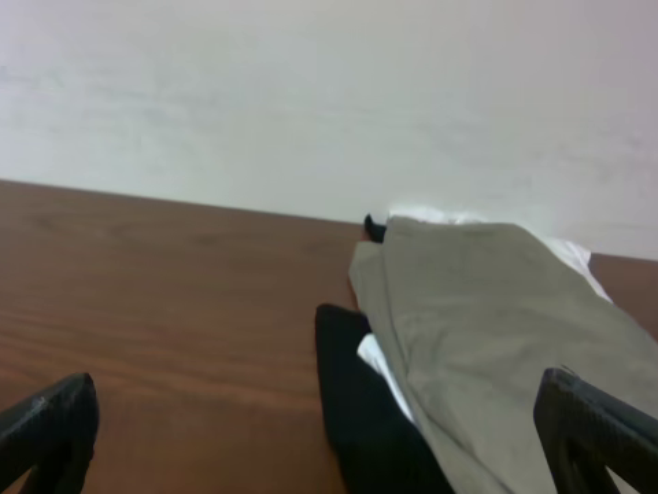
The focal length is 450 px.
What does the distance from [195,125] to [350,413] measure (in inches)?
16.05

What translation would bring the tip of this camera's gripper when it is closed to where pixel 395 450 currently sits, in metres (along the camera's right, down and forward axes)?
(0.047, 0.100, 0.200)

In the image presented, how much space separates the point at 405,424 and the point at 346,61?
0.401 meters

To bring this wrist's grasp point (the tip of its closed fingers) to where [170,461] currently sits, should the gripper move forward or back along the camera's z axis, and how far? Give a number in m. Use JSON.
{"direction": "forward", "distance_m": 0.178}

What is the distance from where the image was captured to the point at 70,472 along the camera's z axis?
8.5 cm

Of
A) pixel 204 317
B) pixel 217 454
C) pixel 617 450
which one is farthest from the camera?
pixel 204 317

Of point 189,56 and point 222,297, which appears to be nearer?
point 222,297

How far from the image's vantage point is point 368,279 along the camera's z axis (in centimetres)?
45.6

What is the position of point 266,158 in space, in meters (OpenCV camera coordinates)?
(-0.082, -0.115, 0.578)

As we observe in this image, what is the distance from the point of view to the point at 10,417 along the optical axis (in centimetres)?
7.1

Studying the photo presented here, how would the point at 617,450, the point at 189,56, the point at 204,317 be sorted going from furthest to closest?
the point at 189,56
the point at 204,317
the point at 617,450

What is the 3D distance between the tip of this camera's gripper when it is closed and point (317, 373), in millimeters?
273

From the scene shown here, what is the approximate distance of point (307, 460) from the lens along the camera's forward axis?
288mm

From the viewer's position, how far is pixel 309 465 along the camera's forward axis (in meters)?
0.284

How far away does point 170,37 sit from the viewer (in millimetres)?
511

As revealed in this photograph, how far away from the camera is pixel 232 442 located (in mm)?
291

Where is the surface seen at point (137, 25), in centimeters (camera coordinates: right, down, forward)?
(-22.2, -25.7, 50.4)

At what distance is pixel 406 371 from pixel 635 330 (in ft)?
0.765

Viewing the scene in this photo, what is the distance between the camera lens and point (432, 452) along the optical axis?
29.4 cm

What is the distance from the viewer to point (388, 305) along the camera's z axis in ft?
1.336

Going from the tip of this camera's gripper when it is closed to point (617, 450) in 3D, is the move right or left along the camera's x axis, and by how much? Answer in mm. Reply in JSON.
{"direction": "right", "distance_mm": 49}

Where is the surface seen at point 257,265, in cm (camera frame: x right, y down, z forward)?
(-8.0, 2.1, 49.3)

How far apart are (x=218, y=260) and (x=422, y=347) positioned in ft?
0.818

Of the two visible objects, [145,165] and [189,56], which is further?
[145,165]

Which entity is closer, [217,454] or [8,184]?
[217,454]

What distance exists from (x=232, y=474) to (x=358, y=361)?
0.135 m

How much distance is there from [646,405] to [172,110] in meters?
0.562
